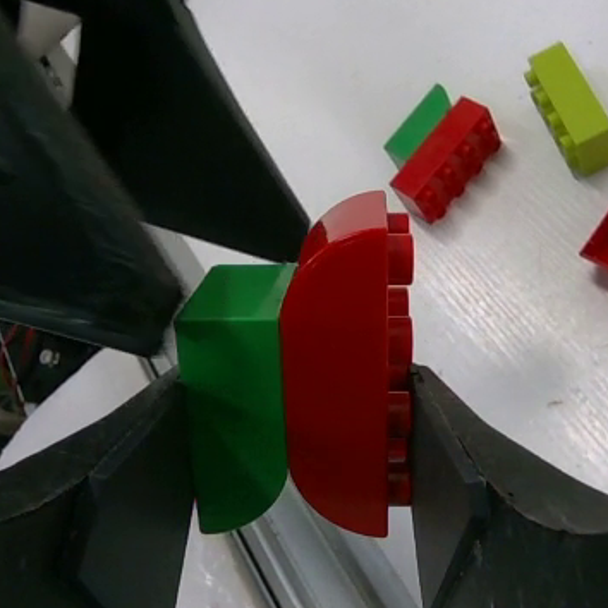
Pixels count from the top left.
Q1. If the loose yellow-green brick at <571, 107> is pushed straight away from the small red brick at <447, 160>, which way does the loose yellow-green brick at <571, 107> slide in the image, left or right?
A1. right

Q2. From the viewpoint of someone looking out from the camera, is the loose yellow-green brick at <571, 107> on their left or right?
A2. right

